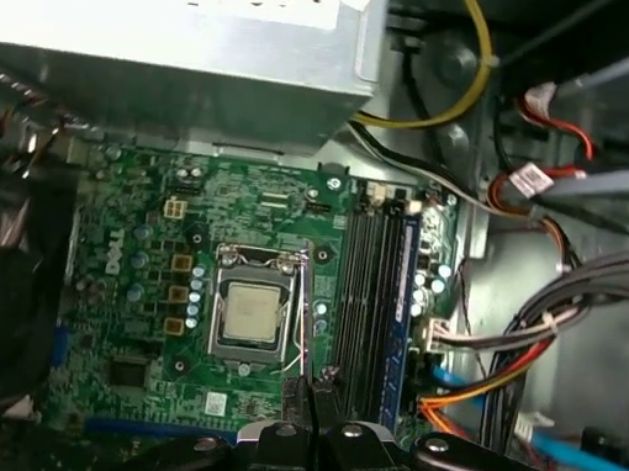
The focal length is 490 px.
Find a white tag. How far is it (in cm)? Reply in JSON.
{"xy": [529, 178], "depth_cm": 22.6}
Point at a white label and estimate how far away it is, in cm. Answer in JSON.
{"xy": [216, 400], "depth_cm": 28.6}
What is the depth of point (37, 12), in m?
0.147
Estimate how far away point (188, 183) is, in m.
0.289
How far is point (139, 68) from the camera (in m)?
0.157
